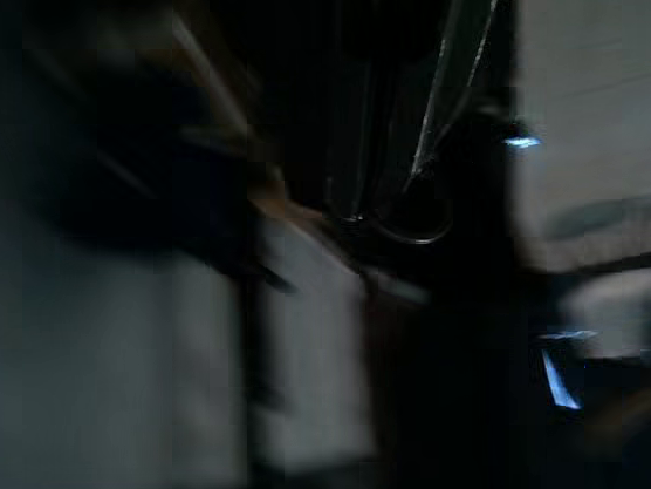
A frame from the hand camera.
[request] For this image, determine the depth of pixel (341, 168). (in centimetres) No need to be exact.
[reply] 8cm.
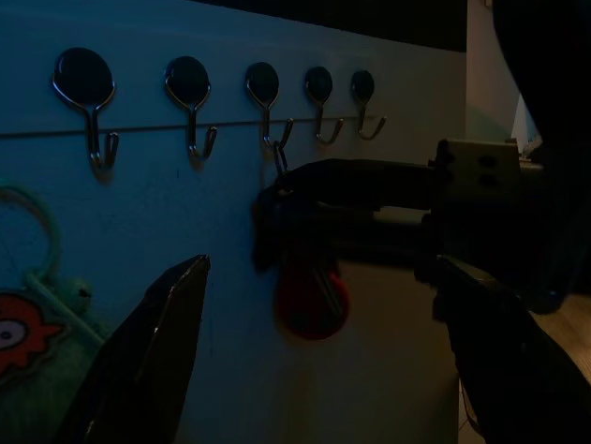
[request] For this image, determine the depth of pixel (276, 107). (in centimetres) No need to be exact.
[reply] 19cm.
